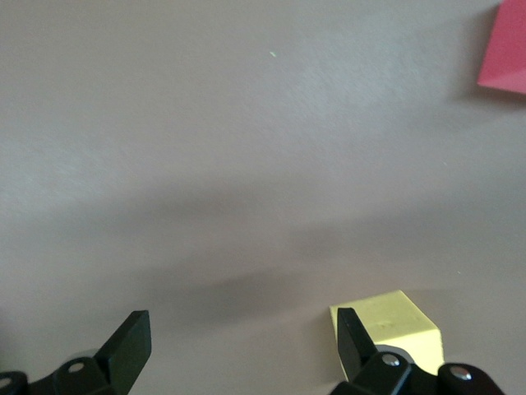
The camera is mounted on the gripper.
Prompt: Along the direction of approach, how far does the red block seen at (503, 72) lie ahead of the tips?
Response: 6.5 cm.

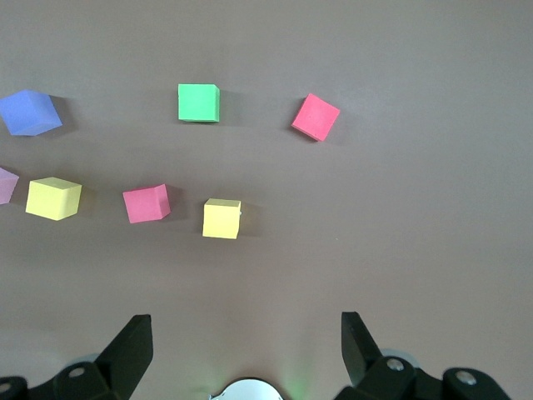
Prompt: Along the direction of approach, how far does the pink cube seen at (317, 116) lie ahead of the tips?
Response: 40.9 cm.

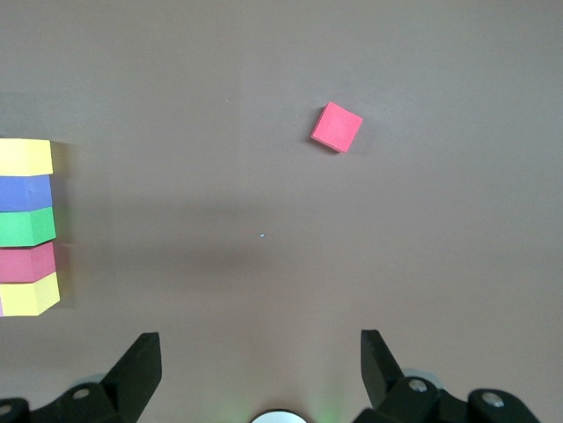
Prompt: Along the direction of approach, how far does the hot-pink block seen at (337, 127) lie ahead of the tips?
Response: 40.2 cm.

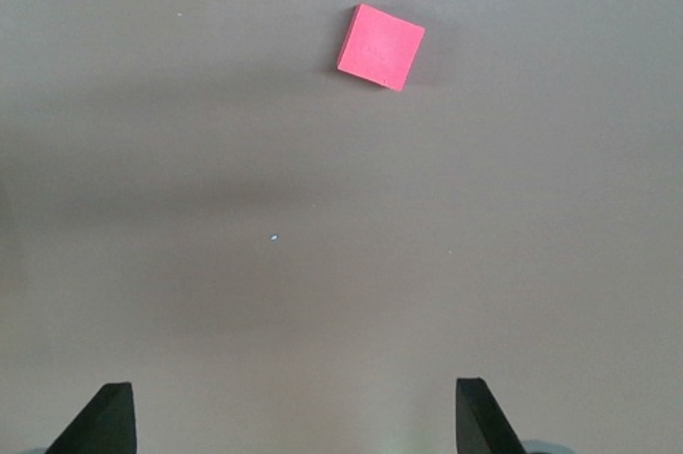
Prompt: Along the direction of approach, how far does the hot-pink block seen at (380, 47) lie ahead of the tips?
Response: 34.0 cm.

